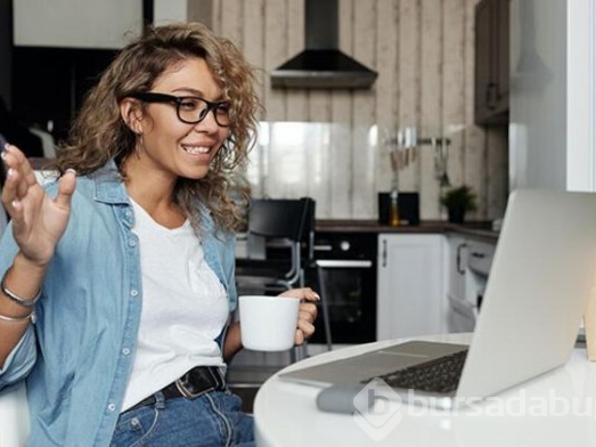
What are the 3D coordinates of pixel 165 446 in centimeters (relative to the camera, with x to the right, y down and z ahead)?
(-18, 30, 102)

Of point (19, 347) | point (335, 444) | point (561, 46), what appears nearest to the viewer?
point (335, 444)

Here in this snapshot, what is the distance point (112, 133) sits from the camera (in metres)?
1.28

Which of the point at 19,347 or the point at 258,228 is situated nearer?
the point at 19,347

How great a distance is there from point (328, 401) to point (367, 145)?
13.8 ft

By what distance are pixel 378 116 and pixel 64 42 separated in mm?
1970

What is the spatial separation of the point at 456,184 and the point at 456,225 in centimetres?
76

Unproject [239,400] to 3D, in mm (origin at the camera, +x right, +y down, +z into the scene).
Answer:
(-91, 279, 1205)

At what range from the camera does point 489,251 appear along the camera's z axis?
3.32 meters

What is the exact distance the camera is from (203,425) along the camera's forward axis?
3.50 feet

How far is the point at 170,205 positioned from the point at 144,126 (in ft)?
0.51

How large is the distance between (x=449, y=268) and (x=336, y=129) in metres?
1.23

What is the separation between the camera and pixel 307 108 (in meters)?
4.88

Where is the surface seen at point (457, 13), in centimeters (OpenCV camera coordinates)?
(100, -133, 489)

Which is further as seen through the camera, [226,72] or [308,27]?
[308,27]

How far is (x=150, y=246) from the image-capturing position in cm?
119

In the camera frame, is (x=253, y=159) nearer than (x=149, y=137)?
No

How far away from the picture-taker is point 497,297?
0.73 m

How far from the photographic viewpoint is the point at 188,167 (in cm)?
122

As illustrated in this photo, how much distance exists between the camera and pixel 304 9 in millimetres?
4740

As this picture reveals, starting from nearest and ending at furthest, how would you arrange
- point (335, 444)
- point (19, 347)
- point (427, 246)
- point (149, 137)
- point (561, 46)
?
1. point (335, 444)
2. point (19, 347)
3. point (149, 137)
4. point (561, 46)
5. point (427, 246)

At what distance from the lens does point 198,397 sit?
1.11 meters

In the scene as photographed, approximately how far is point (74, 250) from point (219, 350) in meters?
0.29
